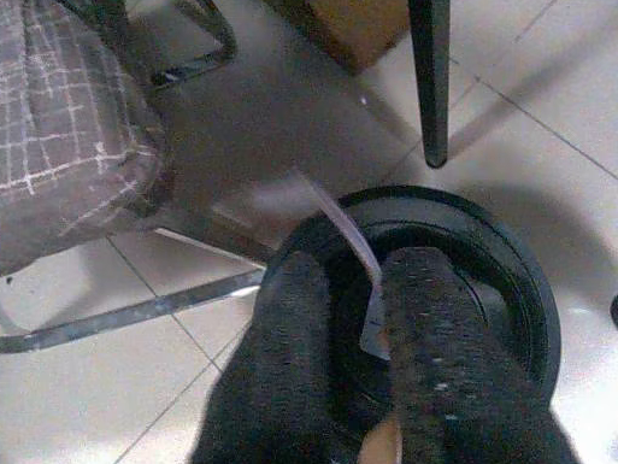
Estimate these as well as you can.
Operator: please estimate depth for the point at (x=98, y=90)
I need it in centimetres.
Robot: 32.4 cm
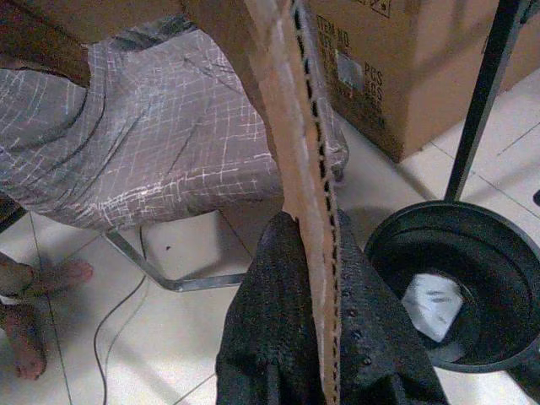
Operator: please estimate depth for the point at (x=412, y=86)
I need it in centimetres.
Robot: 66.8 cm
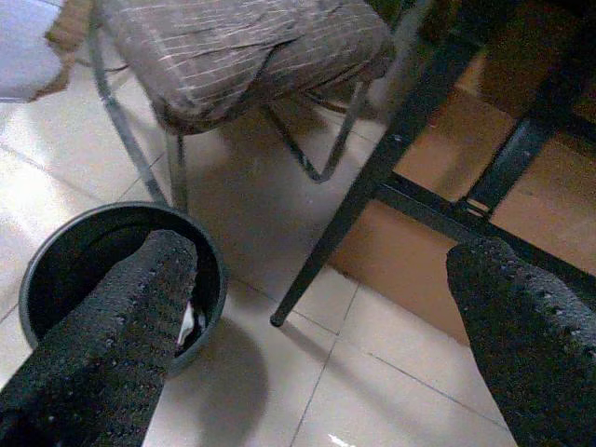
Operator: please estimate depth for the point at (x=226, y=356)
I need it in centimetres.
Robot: 70.8 cm
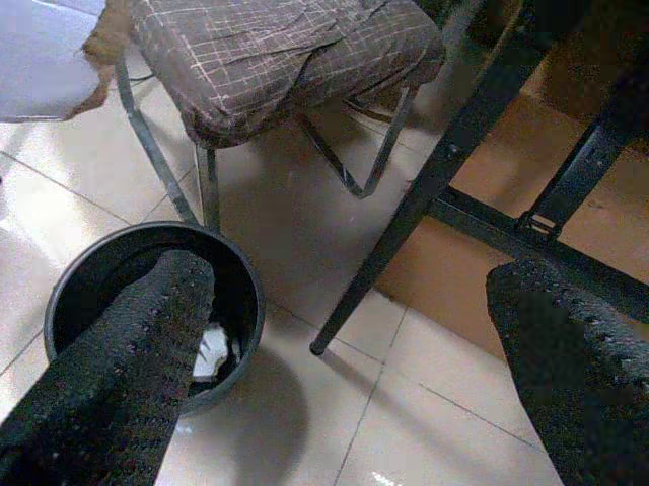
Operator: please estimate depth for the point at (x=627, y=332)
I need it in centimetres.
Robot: 6.6 cm
